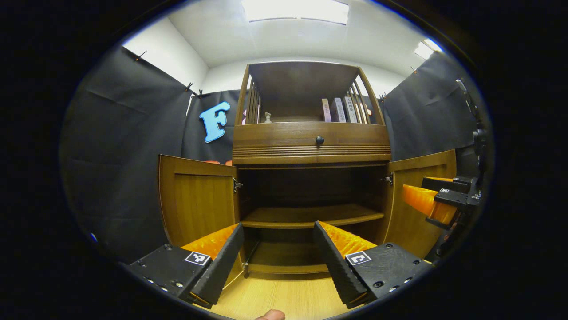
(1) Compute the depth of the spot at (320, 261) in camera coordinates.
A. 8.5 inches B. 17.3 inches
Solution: B. 17.3 inches
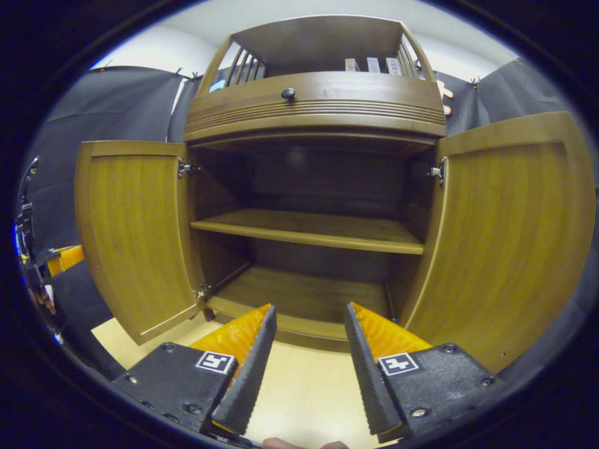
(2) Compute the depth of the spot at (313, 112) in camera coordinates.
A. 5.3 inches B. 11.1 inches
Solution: B. 11.1 inches
